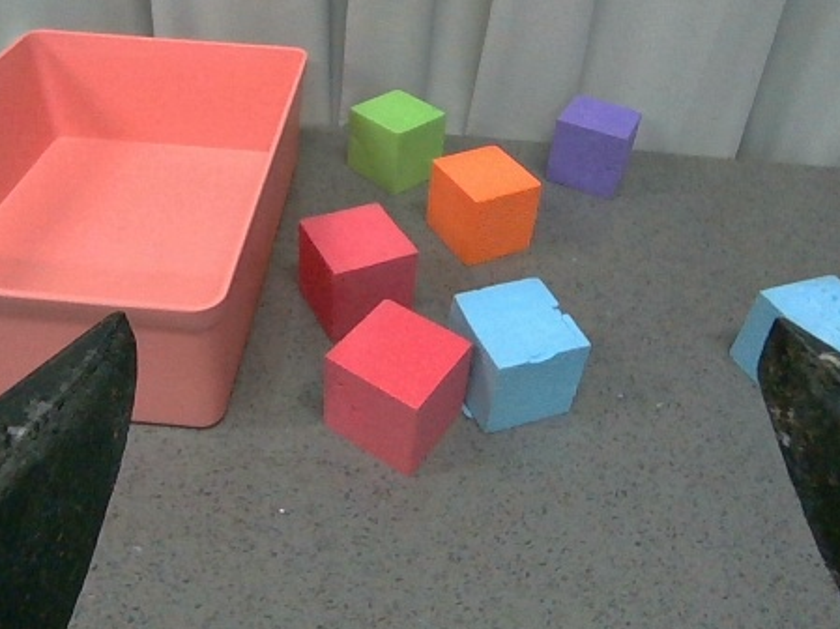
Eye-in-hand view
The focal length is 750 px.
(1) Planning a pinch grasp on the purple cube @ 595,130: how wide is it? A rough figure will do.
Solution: roughly 64 millimeters
